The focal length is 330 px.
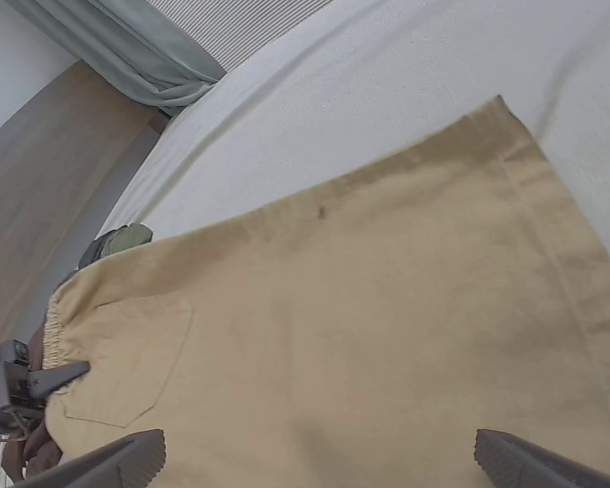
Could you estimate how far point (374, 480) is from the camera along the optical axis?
4.43 inches

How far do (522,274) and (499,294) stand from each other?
0.045ft

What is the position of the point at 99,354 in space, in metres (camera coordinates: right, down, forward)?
(-0.209, 0.108, 0.294)

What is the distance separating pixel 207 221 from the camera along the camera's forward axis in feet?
1.278

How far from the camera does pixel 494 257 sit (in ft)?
0.450

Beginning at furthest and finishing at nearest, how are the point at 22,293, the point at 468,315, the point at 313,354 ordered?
1. the point at 22,293
2. the point at 313,354
3. the point at 468,315

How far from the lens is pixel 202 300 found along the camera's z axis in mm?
251

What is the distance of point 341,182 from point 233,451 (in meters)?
0.176

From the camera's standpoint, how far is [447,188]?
0.581ft

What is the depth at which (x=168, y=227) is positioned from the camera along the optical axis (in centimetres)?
48.1

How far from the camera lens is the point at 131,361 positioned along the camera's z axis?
26.2cm

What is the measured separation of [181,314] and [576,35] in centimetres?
37.7

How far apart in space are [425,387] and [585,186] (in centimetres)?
11.8

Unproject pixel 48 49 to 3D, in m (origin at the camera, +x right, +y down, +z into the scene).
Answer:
(-1.015, -0.784, 1.019)

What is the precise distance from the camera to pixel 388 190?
0.652ft

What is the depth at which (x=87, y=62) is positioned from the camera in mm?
1050

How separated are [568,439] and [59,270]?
1154 millimetres

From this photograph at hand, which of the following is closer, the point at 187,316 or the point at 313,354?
the point at 313,354

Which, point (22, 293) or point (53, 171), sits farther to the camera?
point (53, 171)

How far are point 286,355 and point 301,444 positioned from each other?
47 millimetres

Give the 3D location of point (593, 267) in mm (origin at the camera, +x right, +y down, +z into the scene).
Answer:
(114, 7, 104)

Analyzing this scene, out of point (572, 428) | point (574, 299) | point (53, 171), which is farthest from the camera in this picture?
point (53, 171)

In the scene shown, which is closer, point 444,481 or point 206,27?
point 444,481
